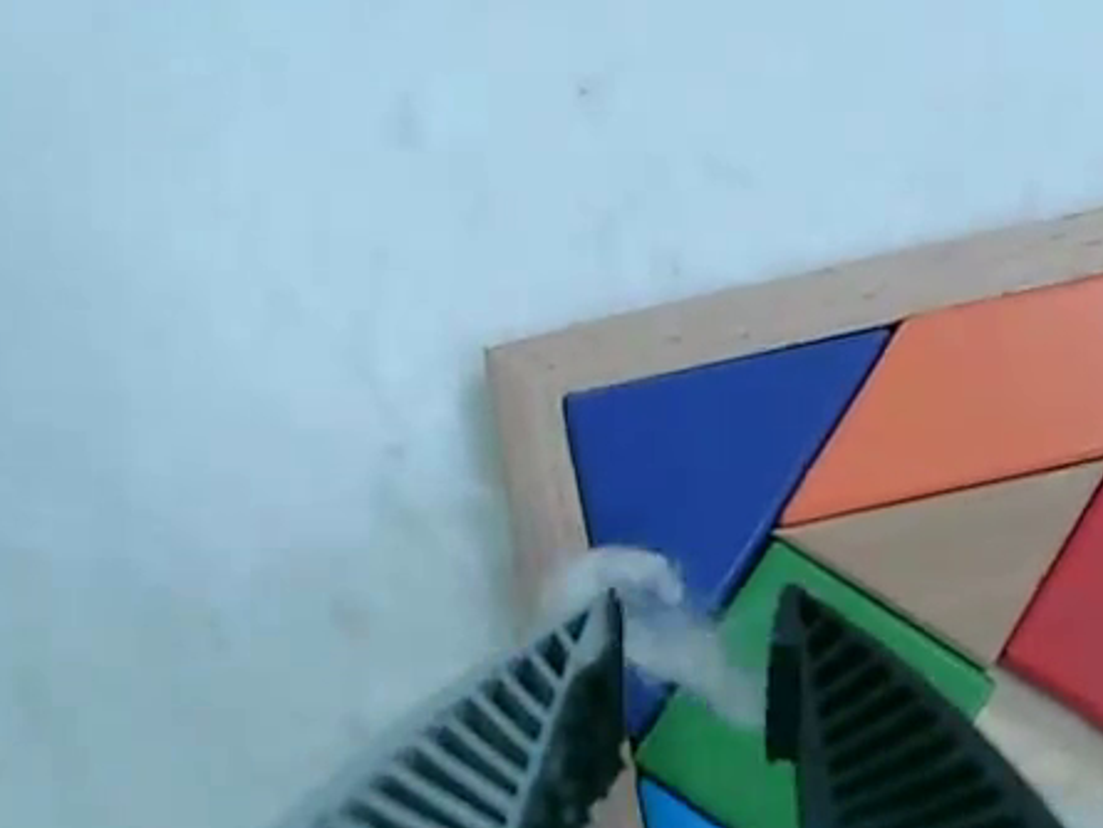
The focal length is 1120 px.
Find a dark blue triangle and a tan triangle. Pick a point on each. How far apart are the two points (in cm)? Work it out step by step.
Dark blue triangle: at (690, 459), depth ≈ 14.4 cm
Tan triangle: at (960, 559), depth ≈ 14.2 cm
Difference across the image ≈ 3.6 cm
Depth difference = 14.4 − 14.2 = 0.2 cm
Distance = √(difference across the image² + depth difference²) = √(3.6² + 0.2²) = 3.6 cm
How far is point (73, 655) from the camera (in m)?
0.15
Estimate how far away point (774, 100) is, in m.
0.16
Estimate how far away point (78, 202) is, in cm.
15.8
